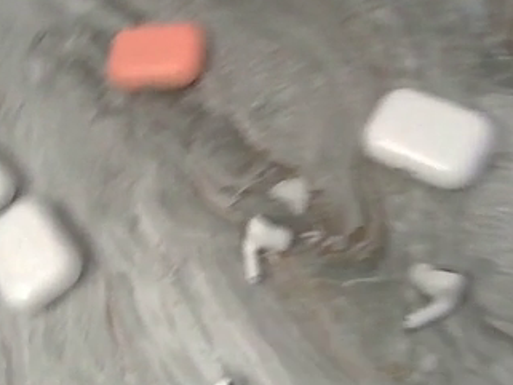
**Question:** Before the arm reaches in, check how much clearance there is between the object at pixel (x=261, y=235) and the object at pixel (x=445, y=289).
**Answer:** 2 in

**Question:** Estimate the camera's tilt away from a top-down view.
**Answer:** 30°

